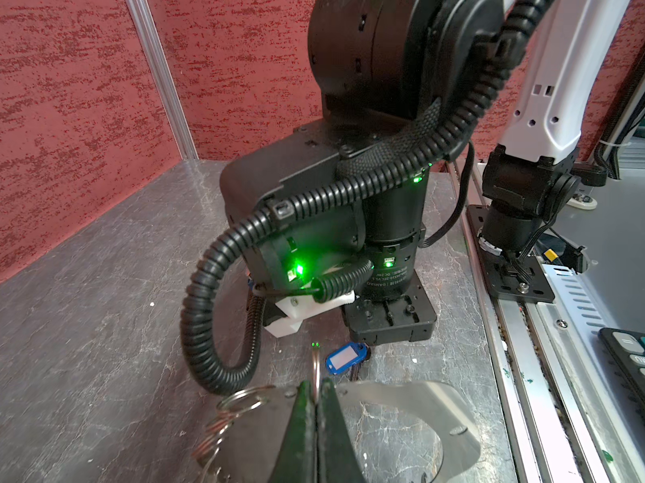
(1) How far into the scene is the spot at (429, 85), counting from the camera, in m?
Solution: 0.116
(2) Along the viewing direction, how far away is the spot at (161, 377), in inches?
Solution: 11.6
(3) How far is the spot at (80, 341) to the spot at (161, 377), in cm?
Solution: 13.3
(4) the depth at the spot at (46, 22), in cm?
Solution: 46.7
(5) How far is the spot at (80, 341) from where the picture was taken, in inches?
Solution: 13.1
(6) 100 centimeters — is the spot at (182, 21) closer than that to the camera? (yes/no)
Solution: Yes
